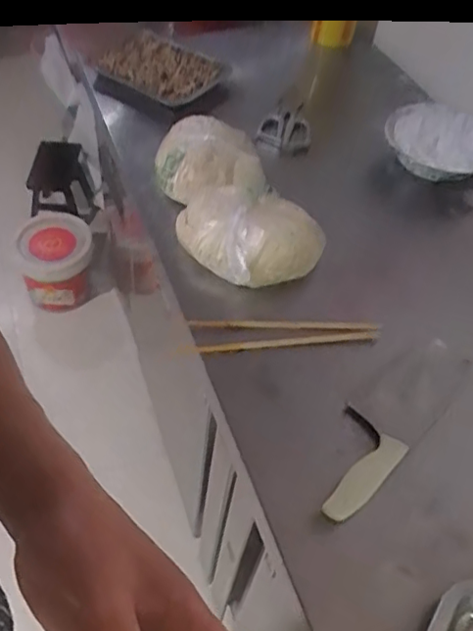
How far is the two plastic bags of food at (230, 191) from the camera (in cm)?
84.0
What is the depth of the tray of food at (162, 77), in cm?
105.9
